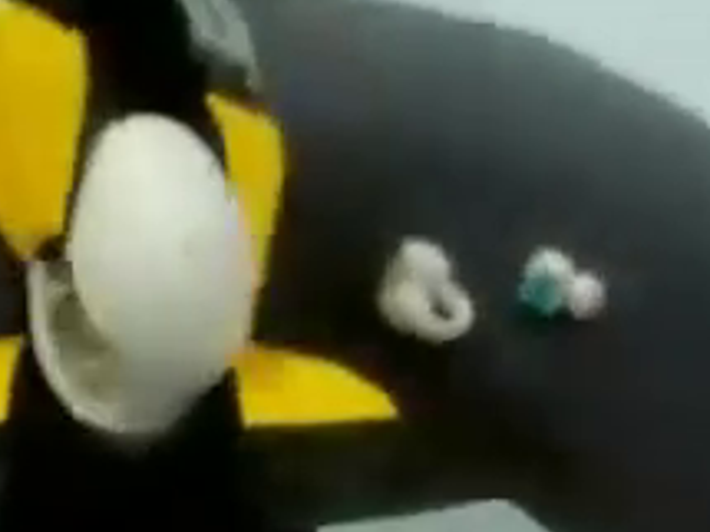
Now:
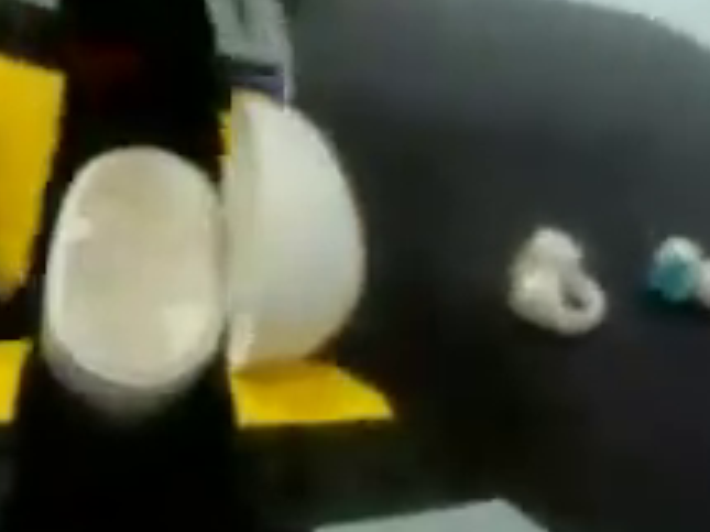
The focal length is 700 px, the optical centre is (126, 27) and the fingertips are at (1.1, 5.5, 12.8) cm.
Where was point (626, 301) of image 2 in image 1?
[495, 312]
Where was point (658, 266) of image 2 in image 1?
[528, 278]
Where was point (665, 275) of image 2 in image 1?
[535, 288]
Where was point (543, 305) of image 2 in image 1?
[409, 313]
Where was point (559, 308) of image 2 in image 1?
[426, 317]
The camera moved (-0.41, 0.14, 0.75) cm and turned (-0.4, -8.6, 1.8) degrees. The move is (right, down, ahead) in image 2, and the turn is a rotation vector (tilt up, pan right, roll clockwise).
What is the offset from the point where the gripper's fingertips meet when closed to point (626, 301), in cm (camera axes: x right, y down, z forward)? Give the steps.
Match in image 1: (495, 312)
Lens distortion: too large to triangulate
Depth by eye ~ 15.0 cm
Right of the camera ~ 14.2 cm
Down from the camera ~ 7.8 cm
From the fingertips = (right, down, depth) - fingertips = (14.2, 7.8, 15.0) - (1.1, 5.5, 12.8) = (13.1, 2.3, 2.2) cm
Between the fingers? no
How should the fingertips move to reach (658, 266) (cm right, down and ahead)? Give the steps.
Match in image 1: (528, 278)
Lens distortion: too large to triangulate
Depth by eye ~ 15.3 cm
Right of the camera ~ 15.7 cm
Down from the camera ~ 7.0 cm
From the fingertips = (right, down, depth) - fingertips = (15.7, 7.0, 15.3) - (1.1, 5.5, 12.8) = (14.6, 1.5, 2.5) cm
Between the fingers? no
